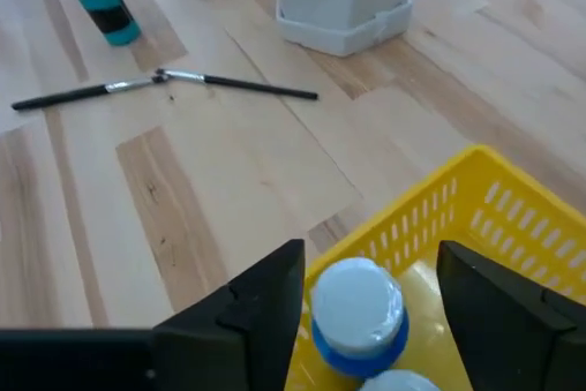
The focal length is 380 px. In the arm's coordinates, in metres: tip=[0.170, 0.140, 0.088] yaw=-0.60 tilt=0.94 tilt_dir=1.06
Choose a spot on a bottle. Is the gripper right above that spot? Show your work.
Bottle: at (358, 310)
Spot straight below the gripper: (373, 266)
Gap right in the picture ≈ -0.005 m
Gap up in the picture ≈ -0.014 m
Picture right, in the arm's axes = (cos(yaw), sin(yaw)) = (cos(-0.60), sin(-0.60)) = (0.825, -0.565)
Picture up, in the arm's axes = (-sin(yaw), cos(yaw)) = (0.565, 0.825)
Move = gap right × picture right + gap up × picture up = -0.005 × (0.825, -0.565) + (-0.014) × (0.565, 0.825) = (-0.012, -0.009) m
New position = tip + move = (0.170, 0.140) + (-0.012, -0.009) = (0.158, 0.131) m
Length of the move = √((-0.012)² + (-0.009)²) = 0.015 m
Lined up (within 0.02 m)? 0.015 < 0.02, so yes
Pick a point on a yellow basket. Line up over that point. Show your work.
Yellow basket: at (546, 231)
Spot straight below the gripper: (373, 266)
Gap right in the picture ≈ 0.082 m
Gap up in the picture ≈ 0.037 m
Picture right, in the arm's axes = (cos(yaw), sin(yaw)) = (cos(-0.60), sin(-0.60)) = (0.825, -0.565)
Picture up, in the arm's axes = (-sin(yaw), cos(yaw)) = (0.565, 0.825)
Move = gap right × picture right + gap up × picture up = 0.082 × (0.825, -0.565) + 0.037 × (0.565, 0.825) = (0.089, -0.016) m
New position = tip + move = (0.170, 0.140) + (0.089, -0.016) = (0.259, 0.124) m
Length of the move = √(0.089² + (-0.016)²) = 0.090 m
Lined up to begin with (within 0.02 m)? 0.090 ≥ 0.02, so no
